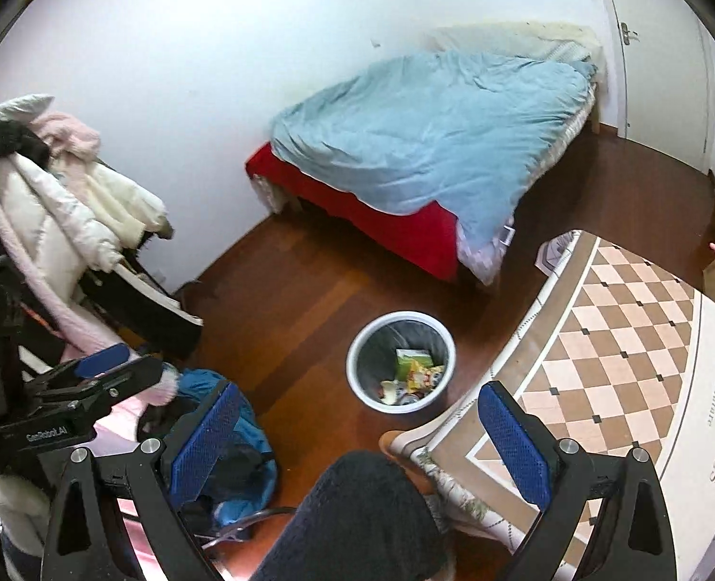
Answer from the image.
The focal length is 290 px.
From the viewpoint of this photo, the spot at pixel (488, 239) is 66.3 centimeters away.
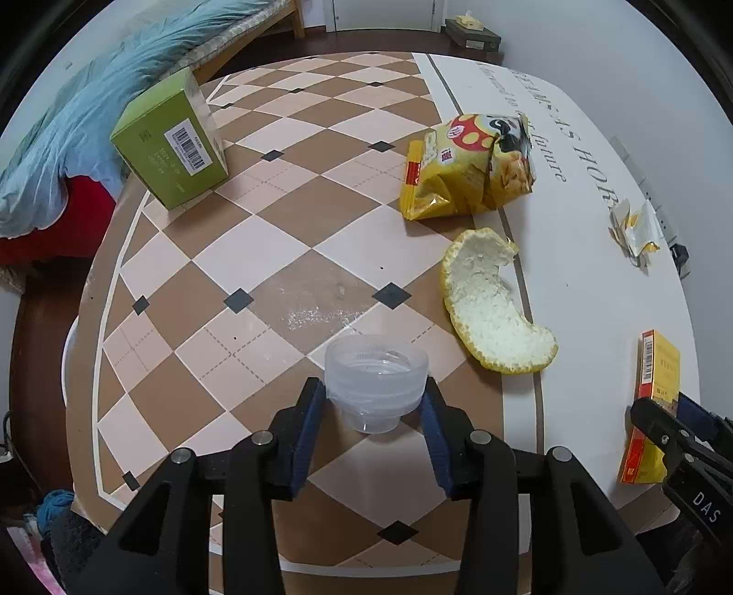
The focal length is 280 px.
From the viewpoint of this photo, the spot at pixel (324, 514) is 10.8 centimeters away.
